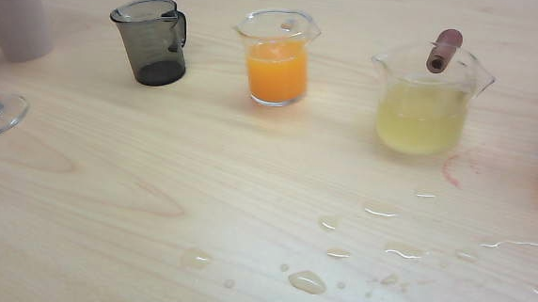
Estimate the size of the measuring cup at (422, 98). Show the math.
Physical size: about 6.4 cm
Endpoints: (379, 101), (476, 95)
Apparent size = sqrt((476 - 379)^2 + (101 - 95)^2) = 97 px
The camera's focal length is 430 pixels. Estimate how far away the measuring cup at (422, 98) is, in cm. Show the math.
Distance = focal length * physical size / apparent size = 430 * 6.4 / 97 = 28.4 cm
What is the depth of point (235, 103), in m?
0.366
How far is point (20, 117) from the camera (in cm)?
37.7
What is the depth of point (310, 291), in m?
0.223
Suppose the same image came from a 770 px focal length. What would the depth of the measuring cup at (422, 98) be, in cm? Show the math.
Distance = focal length * physical size / apparent size = 770 * 6.4 / 97 = 50.8 cm
